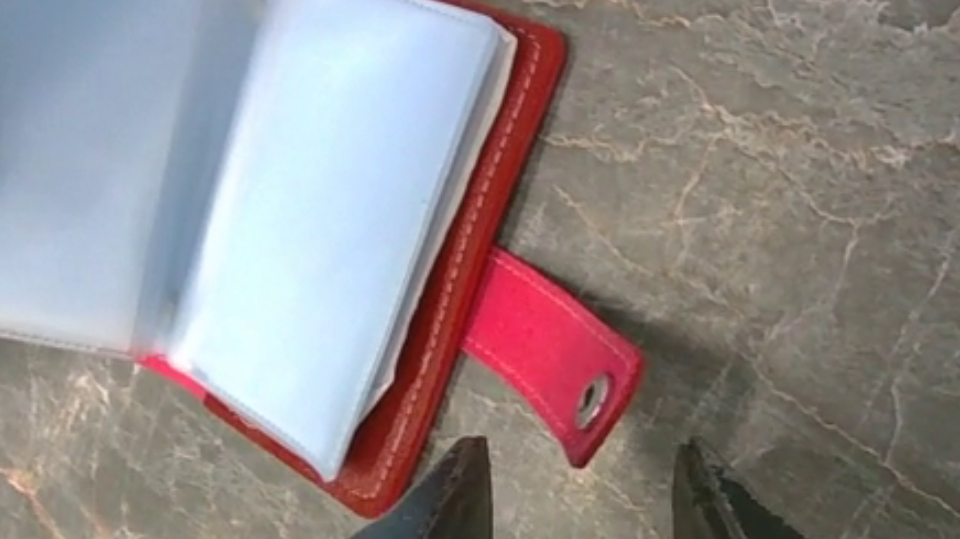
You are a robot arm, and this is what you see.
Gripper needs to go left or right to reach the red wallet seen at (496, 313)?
left
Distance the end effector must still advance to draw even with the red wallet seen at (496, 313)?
4.0 centimeters
